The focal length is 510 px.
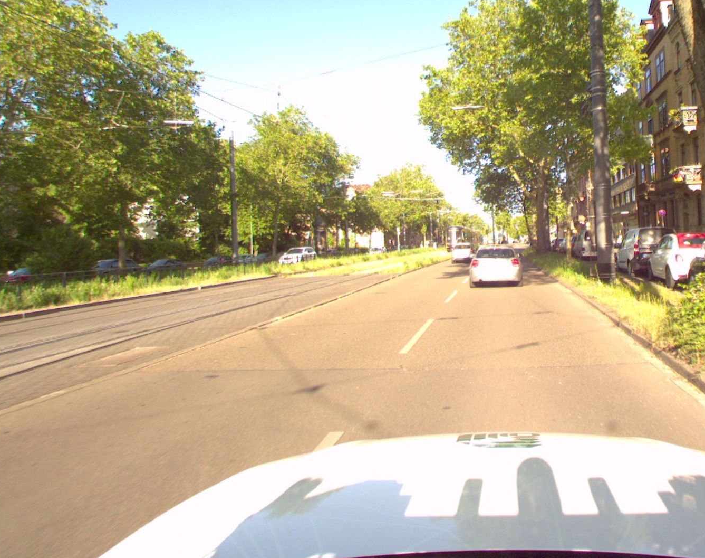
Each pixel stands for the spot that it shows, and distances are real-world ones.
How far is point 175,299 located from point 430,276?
9.79 m

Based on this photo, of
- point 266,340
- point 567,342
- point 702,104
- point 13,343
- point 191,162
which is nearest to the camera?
point 702,104

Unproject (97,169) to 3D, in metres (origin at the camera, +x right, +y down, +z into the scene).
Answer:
(-14.70, -6.69, 35.92)

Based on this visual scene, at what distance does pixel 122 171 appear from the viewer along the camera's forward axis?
35.5 m

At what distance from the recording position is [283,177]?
5621 cm

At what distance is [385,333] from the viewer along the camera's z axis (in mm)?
9039

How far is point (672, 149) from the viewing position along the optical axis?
32.6 meters

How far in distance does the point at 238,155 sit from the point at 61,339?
4627cm

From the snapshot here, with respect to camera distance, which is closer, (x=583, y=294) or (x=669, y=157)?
(x=583, y=294)

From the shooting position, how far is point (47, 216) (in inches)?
2109

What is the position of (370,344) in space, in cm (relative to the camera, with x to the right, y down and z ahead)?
(35, 100, 820)

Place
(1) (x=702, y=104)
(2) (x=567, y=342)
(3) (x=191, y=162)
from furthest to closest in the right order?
(3) (x=191, y=162) > (2) (x=567, y=342) > (1) (x=702, y=104)

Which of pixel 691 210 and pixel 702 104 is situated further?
pixel 691 210

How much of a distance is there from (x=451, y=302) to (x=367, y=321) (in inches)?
117

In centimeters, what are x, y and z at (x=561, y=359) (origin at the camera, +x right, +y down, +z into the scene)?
(266, 104, 619)

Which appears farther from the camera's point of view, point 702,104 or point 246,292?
point 246,292

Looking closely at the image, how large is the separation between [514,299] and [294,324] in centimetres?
541

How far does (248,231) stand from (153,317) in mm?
62450

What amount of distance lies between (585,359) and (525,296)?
7090mm

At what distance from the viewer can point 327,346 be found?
8.46m

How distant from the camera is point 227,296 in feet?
58.7

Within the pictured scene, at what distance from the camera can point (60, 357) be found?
9.16m

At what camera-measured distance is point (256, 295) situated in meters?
18.0
